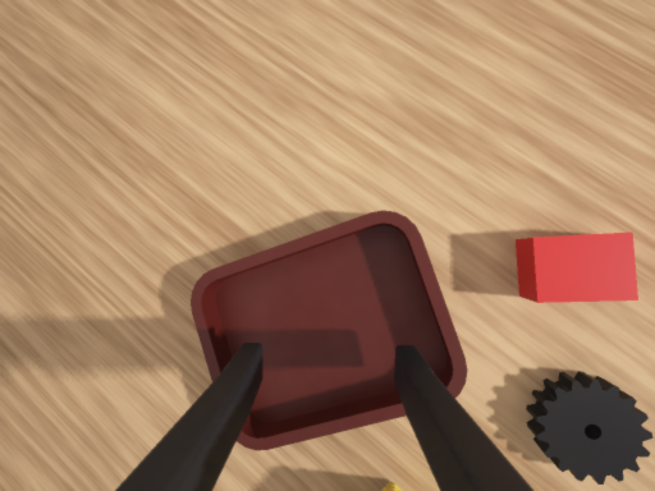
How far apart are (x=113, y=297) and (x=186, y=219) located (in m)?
0.07

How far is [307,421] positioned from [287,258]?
0.283 feet

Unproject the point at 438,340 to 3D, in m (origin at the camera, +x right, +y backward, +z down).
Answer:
(0.057, -0.164, 0.049)

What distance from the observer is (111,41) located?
206 millimetres

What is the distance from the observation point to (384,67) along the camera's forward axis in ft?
0.57

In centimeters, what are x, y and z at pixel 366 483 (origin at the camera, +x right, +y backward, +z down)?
(2.1, -17.2, 12.9)

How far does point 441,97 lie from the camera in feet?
0.56

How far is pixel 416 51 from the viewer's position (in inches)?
6.77

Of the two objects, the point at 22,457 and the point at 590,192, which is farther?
the point at 22,457

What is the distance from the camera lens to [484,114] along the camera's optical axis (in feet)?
0.54

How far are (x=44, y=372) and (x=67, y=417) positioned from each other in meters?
0.03

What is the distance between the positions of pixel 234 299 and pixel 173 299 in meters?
0.04

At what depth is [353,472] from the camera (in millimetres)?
173

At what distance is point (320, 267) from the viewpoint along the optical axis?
17.6cm

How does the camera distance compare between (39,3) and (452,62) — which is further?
(39,3)

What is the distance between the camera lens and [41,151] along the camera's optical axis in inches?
8.43
